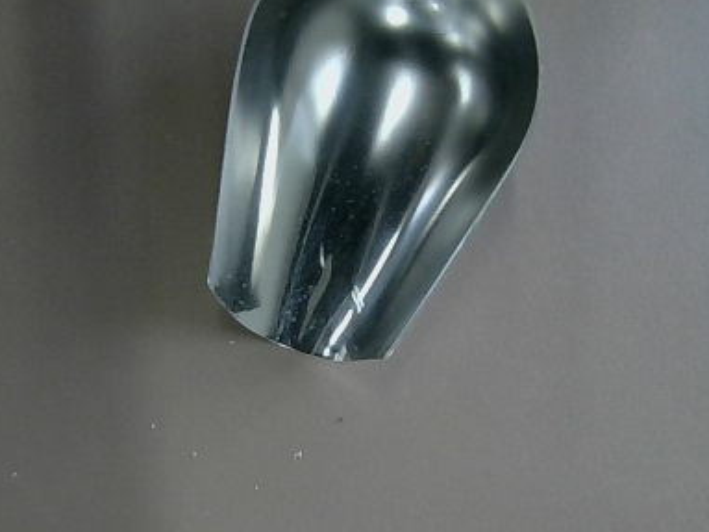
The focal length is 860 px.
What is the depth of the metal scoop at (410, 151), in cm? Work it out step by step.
Real size ≈ 9.6 cm
Endpoints: (227, 128), (514, 164)
Size in pixels = √((514 − 227)² + (164 − 128)²) = 289 px
Depth = focal length × real size ÷ size in pixels = 860 × 9.6 ÷ 289 = 28.6 cm
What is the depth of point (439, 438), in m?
0.329
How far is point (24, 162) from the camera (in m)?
0.306
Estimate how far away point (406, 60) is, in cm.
28.7
